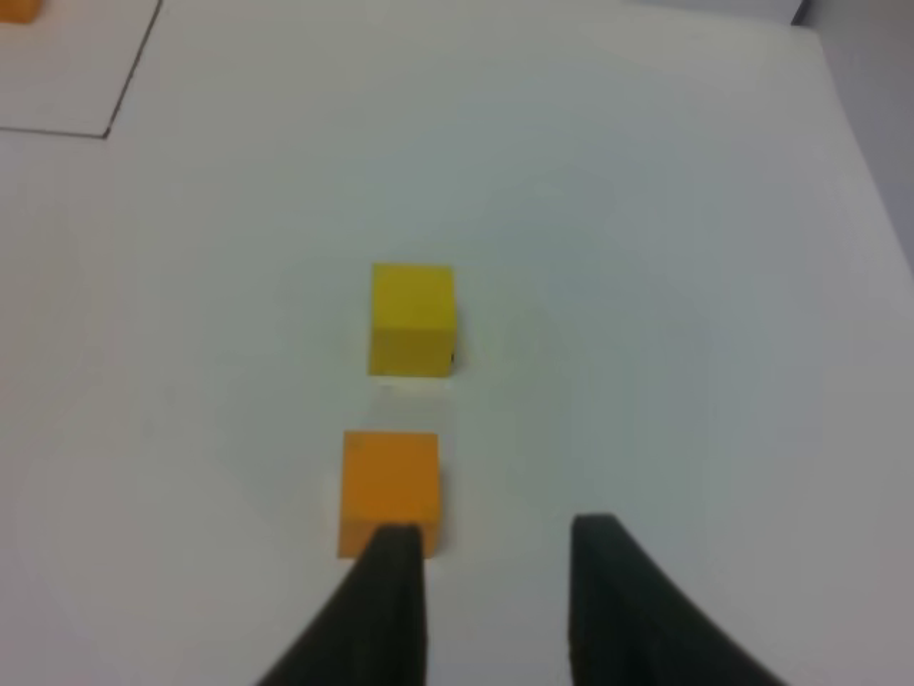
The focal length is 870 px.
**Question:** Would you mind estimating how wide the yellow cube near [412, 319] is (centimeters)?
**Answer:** approximately 3.9cm

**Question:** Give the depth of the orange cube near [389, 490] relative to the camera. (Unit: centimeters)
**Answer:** approximately 35.2cm

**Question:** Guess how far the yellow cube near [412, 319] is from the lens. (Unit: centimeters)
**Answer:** approximately 40.4cm

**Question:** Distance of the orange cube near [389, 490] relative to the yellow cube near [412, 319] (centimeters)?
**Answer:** approximately 8.8cm

